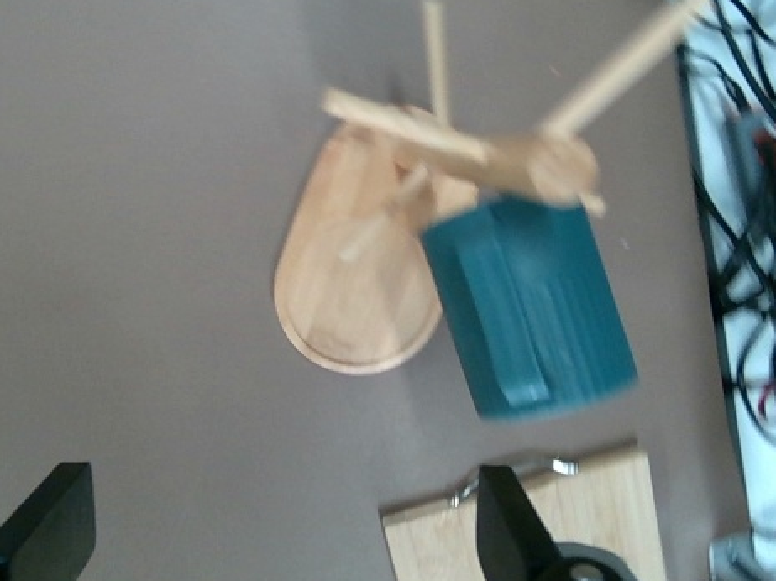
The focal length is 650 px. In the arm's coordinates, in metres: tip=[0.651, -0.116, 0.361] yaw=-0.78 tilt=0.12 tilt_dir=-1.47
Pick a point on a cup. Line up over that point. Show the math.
Cup: at (531, 309)
Where the gripper would land: (270, 261)
Offset right in the picture ≈ 0.106 m
Offset up in the picture ≈ 0.021 m, ignoring height (the point only appears below the landing spot because of the viewpoint)
Picture right, in the arm's axes = (cos(yaw), sin(yaw)) = (cos(-0.78), sin(-0.78)) = (0.711, -0.703)
Picture up, in the arm's axes = (-sin(yaw), cos(yaw)) = (0.703, 0.711)
Move = offset right × picture right + offset up × picture up = 0.106 × (0.711, -0.703) + 0.021 × (0.703, 0.711) = (0.090, -0.060) m
New position = tip + move = (0.651, -0.116) + (0.090, -0.060) = (0.741, -0.176) m
Length of the move = √(0.090² + (-0.060)²) = 0.108 m
Already lined up (within 0.02 m)? 0.108 ≥ 0.02, so no
